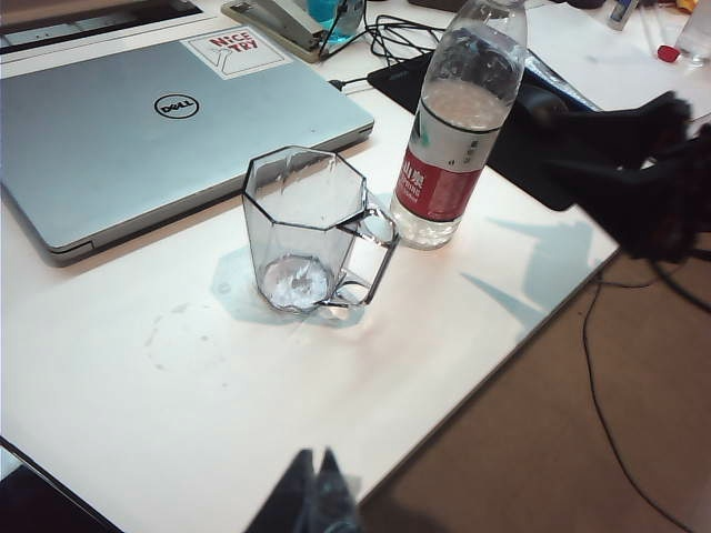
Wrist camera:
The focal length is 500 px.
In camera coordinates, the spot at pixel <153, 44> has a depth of 0.579 m.
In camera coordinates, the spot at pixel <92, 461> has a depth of 0.292 m.
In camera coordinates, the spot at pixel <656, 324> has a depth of 1.447 m.
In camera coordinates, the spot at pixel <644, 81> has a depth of 0.732 m.
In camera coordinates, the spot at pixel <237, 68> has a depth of 0.545 m.
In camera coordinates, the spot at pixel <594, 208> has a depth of 0.347 m.
